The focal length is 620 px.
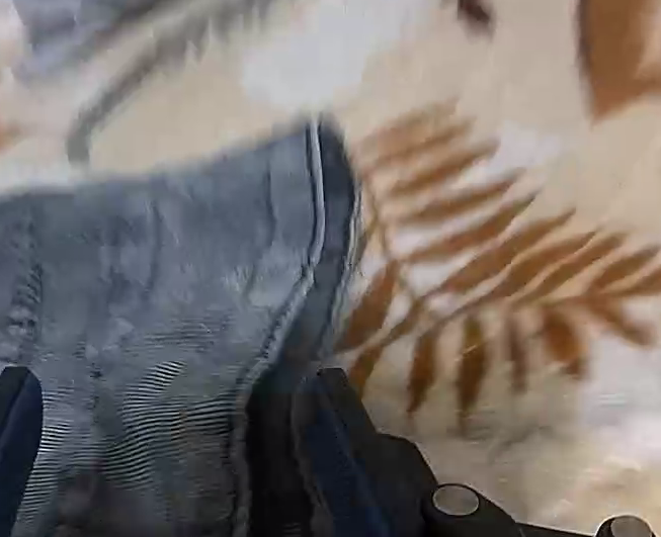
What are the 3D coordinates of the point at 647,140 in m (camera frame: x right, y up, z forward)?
(0.125, 0.045, 0.214)

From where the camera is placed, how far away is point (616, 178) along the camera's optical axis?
210 mm

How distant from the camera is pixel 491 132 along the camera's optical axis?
0.24 meters

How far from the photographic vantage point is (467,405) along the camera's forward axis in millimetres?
177

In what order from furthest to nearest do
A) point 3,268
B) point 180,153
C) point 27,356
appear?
point 180,153, point 3,268, point 27,356

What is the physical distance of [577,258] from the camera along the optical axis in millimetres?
191

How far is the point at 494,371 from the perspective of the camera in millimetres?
177

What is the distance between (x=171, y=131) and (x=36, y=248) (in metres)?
0.12

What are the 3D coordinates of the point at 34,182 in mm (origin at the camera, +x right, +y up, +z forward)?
(-170, 49, 329)

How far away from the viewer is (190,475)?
14.0cm

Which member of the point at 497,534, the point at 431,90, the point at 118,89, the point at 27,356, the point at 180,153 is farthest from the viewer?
the point at 118,89

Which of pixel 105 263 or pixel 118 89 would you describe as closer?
pixel 105 263

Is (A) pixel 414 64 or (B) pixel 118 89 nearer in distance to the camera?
(A) pixel 414 64

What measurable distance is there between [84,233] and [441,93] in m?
0.16

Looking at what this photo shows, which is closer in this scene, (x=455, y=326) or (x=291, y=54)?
(x=455, y=326)

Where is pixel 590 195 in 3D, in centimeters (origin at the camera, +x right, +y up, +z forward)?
(9.5, 2.3, 20.9)

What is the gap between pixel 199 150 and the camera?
296mm

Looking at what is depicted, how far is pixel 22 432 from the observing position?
0.10 m

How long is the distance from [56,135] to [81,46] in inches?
3.64

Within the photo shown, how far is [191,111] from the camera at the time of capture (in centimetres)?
31.5

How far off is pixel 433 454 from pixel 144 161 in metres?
0.21

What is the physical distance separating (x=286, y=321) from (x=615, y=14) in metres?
0.21

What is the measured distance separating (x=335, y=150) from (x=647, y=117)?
0.427 ft
